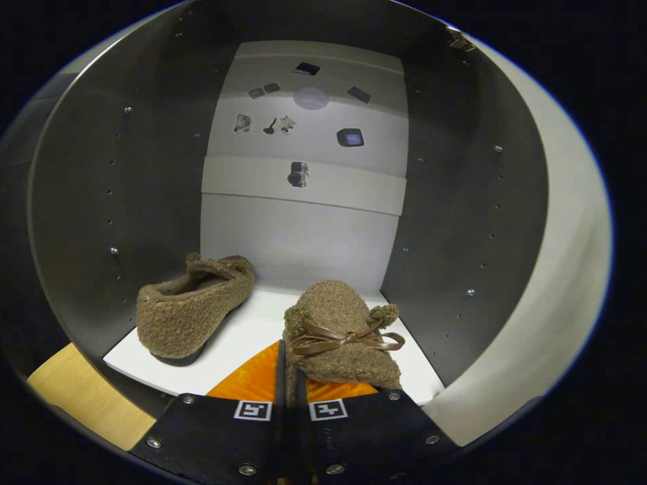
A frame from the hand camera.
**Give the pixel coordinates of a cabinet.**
(120, 202)

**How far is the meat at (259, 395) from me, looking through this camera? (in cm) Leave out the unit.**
not in this picture

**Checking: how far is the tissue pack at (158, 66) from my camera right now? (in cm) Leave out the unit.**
not visible

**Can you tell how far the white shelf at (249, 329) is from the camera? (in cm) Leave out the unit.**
21.7

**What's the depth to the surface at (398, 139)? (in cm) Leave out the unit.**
31.9

